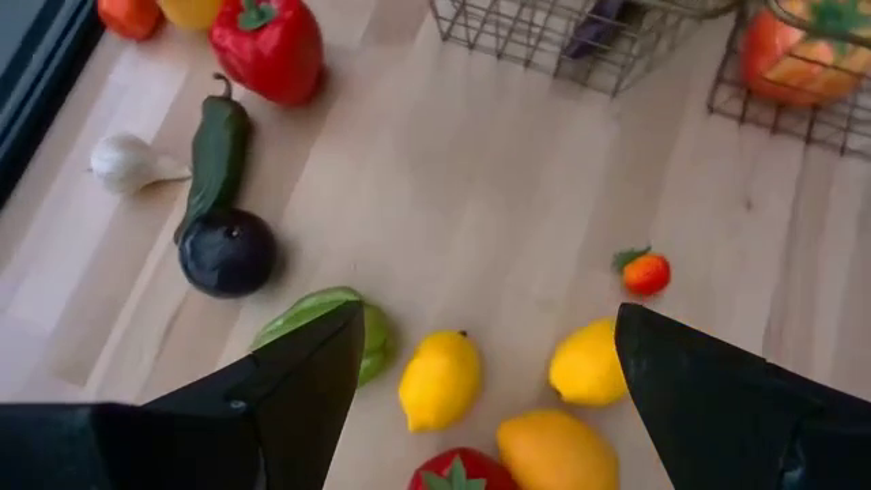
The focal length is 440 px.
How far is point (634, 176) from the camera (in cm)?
34.3
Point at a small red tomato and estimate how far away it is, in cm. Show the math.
Pixel: (460, 468)
Endpoints: (418, 468), (505, 468)
Apparent size = 505 - 418 = 87 px
Actual size ~ 5.4 cm
Distance = focal length * actual size / apparent size = 440 * 5.4 / 87 = 27.3 cm
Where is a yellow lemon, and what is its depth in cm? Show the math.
Pixel: (440, 385)
Endpoints: (434, 332), (445, 428)
Apparent size = sqrt((445 - 434)**2 + (428 - 332)**2) = 97 px
Actual size ~ 6.1 cm
Distance = focal length * actual size / apparent size = 440 * 6.1 / 97 = 27.7 cm
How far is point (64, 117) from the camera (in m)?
0.39
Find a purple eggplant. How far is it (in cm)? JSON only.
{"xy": [594, 33], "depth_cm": 34.3}
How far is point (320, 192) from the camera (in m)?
0.36
